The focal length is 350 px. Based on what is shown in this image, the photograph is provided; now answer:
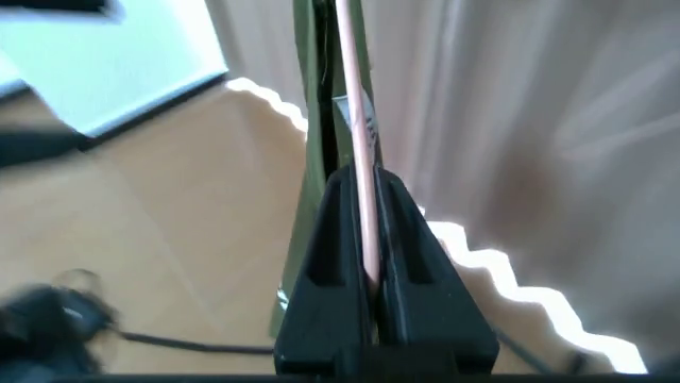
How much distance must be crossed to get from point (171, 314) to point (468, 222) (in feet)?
3.23

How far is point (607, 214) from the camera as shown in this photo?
2.363 feet

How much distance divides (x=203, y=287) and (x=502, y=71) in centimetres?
106.8

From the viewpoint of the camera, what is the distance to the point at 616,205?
2.277 feet

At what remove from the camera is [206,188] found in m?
1.41

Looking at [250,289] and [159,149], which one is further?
[159,149]

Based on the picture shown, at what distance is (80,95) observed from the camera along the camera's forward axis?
1543 mm

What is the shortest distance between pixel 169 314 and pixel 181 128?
915 mm

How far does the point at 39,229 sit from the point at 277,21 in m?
1.29

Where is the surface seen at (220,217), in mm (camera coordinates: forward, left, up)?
(1316, 448, -93)

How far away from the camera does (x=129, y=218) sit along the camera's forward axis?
1.38m

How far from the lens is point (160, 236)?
1.30 meters

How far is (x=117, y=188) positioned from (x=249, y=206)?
2.089 feet

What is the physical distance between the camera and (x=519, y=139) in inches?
28.82

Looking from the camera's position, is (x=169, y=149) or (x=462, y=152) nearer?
(x=462, y=152)

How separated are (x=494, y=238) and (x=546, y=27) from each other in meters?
0.63

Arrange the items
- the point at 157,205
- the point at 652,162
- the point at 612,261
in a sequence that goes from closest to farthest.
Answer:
1. the point at 652,162
2. the point at 612,261
3. the point at 157,205

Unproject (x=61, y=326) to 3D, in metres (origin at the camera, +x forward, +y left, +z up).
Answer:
(0.421, 0.341, -0.163)

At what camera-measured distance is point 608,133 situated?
618 mm

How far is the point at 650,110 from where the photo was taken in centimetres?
55.1

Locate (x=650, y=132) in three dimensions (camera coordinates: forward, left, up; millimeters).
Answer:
(571, -520, 101)

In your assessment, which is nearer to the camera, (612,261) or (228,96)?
(612,261)

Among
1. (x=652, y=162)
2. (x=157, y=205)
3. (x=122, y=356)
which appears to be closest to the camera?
(x=652, y=162)
